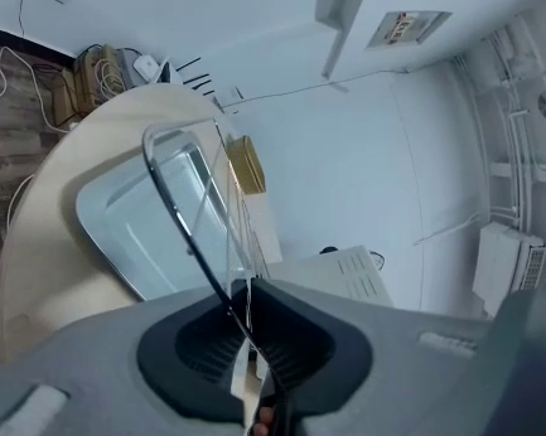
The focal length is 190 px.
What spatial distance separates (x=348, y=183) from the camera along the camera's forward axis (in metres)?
1.731

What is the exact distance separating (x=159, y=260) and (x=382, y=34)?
166.0 centimetres

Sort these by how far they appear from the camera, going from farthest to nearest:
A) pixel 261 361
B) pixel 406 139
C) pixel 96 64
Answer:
pixel 406 139, pixel 96 64, pixel 261 361

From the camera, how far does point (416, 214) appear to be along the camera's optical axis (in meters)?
1.798

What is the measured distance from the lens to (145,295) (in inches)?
5.39

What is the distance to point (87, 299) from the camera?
88 mm

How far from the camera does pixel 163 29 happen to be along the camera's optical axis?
54.1cm

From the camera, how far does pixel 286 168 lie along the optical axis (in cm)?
170.4

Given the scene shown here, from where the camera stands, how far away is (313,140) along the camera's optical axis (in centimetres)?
162.7

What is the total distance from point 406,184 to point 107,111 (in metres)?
2.202

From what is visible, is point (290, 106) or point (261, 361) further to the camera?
point (290, 106)

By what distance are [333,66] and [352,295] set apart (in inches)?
63.22

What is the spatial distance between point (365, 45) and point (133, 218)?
63.61 inches

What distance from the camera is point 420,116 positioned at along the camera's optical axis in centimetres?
152.6

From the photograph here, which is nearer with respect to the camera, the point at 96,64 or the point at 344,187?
the point at 96,64

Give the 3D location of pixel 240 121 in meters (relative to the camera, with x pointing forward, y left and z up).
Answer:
(1.580, 0.291, 0.883)

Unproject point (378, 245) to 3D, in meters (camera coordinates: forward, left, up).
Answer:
(1.895, -1.093, -0.301)

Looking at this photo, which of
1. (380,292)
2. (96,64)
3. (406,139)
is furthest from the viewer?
(406,139)

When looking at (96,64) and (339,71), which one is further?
(339,71)

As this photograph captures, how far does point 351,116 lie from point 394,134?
471 mm

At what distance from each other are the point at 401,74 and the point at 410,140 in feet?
2.217

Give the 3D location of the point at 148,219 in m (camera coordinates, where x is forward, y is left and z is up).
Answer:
(0.161, 0.119, -0.005)

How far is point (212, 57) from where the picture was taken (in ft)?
2.841
